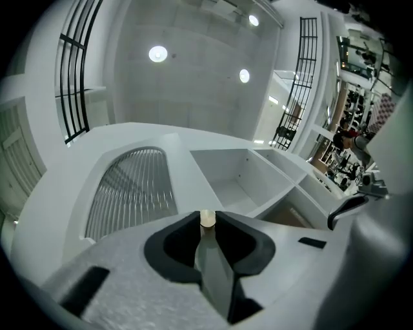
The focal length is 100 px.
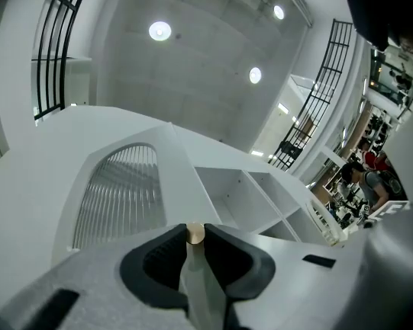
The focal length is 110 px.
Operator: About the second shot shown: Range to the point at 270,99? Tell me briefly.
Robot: Roughly 4.21 m.
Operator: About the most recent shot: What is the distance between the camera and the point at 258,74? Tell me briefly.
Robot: 3.30 m, roughly.
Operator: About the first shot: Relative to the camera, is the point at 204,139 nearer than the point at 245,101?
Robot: yep
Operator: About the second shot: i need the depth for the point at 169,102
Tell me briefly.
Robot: Roughly 3.95 m.
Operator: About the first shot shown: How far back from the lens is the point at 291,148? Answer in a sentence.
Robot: It's about 3.08 m away.
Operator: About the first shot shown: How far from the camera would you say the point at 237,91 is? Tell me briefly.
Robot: Roughly 4.02 m from the viewpoint.
